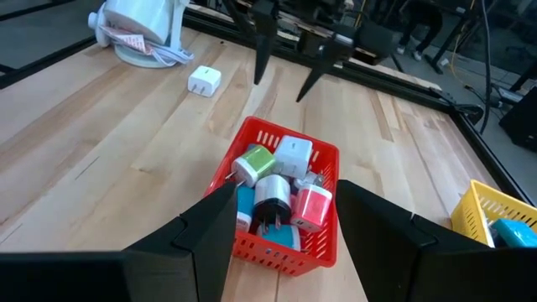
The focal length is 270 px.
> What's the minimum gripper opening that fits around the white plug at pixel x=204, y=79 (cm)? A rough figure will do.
Maybe 4 centimeters.
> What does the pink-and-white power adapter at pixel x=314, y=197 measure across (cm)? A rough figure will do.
About 3 centimeters, judging by the image.
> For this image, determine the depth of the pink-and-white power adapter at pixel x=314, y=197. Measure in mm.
The depth is 246 millimeters.
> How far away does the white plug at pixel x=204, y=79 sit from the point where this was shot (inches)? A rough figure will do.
Roughly 16 inches.
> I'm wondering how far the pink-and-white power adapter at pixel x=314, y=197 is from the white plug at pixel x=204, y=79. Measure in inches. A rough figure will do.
Roughly 10 inches.
